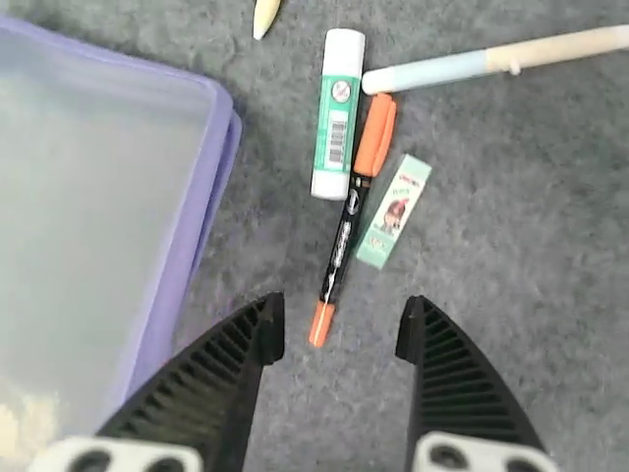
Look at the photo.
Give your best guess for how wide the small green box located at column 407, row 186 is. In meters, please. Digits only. 0.016
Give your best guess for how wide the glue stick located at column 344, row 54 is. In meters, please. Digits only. 0.019
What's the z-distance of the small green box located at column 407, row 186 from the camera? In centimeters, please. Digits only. 23.1
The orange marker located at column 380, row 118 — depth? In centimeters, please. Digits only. 22.9
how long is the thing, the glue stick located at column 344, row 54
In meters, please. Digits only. 0.084
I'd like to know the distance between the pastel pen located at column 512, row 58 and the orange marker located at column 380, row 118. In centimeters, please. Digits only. 7.3
